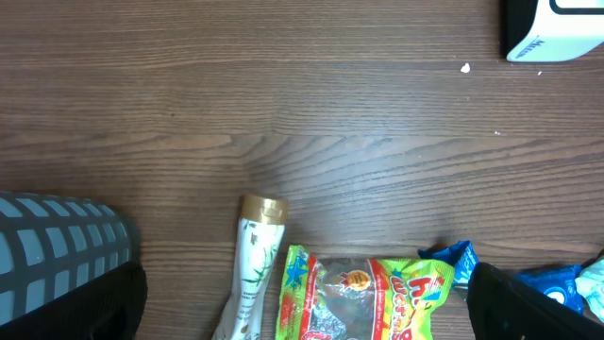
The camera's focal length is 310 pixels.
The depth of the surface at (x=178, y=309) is 34.3 cm.
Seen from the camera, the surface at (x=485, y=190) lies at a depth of 35.5 cm.
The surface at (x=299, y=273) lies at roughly 31.4 cm from the camera.
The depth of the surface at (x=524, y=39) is 32.5 cm.
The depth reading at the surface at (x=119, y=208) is 35.0 cm.
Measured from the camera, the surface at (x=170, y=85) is 36.0 cm away.
